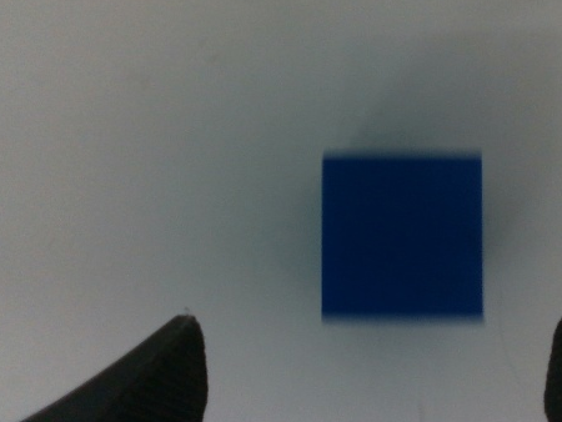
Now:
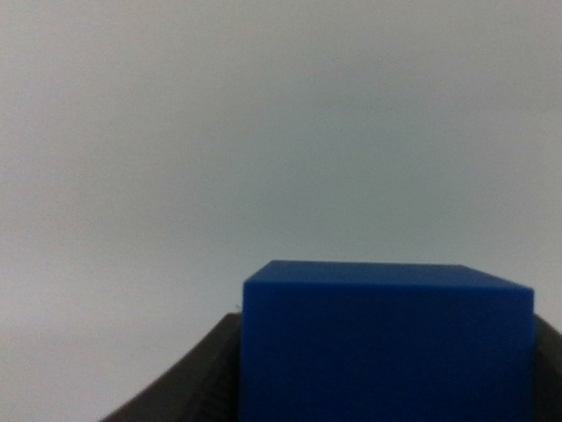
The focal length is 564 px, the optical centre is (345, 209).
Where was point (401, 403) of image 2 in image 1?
moved
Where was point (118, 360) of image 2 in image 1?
out of view
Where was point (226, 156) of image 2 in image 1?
out of view
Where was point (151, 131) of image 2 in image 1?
out of view
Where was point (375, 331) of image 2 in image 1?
moved
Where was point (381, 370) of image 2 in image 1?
moved
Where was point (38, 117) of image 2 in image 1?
out of view
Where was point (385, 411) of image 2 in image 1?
moved
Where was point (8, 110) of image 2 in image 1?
out of view
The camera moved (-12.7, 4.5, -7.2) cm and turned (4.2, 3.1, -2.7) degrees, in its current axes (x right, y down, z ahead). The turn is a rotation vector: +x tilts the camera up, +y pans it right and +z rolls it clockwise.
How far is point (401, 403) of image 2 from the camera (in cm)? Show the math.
In image 1: it moved, so can't triangulate
Depth by eye ≈ 10.7 cm
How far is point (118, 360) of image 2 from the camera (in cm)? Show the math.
In image 1: out of view, so can't triangulate
Depth by eye ≈ 28.5 cm
